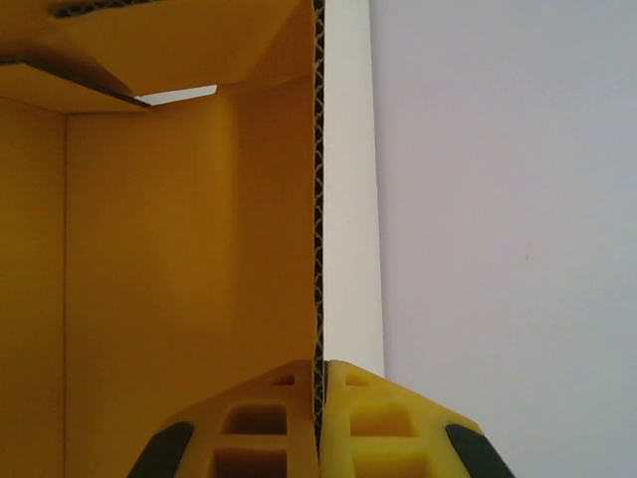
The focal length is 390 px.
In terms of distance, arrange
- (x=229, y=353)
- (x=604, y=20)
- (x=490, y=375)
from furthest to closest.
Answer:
(x=490, y=375)
(x=604, y=20)
(x=229, y=353)

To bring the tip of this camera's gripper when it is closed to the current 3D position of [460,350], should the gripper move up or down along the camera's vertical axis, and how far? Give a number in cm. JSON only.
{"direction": "down", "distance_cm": 10.7}

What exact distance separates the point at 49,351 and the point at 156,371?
0.04 meters

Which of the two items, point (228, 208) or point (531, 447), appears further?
point (531, 447)

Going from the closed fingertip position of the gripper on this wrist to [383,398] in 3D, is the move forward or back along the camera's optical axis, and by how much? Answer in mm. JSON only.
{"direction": "back", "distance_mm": 21}

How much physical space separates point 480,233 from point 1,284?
1.461 feet

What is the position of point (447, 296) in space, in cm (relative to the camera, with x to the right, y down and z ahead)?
(16.0, 7.3, 49.2)

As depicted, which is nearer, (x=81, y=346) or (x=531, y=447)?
(x=81, y=346)

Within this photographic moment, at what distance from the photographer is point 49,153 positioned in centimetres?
13.2

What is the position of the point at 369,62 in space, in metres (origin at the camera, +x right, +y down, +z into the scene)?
(0.060, -0.215, 0.473)

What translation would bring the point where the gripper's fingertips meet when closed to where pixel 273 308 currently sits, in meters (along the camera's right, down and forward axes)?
(-0.016, -0.014, 0.030)

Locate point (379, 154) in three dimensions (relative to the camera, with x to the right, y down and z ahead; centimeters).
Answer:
(7.6, -10.8, 50.4)

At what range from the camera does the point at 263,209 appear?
12.4 centimetres

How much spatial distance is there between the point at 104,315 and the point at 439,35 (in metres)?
0.46

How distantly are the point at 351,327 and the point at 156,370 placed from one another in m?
0.31

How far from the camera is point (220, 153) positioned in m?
0.13

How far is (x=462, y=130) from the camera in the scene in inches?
17.69

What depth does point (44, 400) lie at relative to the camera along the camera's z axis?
0.13 m

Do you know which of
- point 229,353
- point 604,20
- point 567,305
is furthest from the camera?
point 567,305

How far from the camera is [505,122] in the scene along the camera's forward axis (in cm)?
42.7

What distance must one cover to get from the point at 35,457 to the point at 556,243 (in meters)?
0.47

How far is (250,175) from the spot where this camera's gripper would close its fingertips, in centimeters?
6.8

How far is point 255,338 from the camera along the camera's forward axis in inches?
4.90

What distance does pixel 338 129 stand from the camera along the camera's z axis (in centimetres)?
38.3

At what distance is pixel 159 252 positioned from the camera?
13.0cm

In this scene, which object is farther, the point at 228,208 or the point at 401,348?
the point at 401,348

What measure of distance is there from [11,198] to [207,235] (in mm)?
63
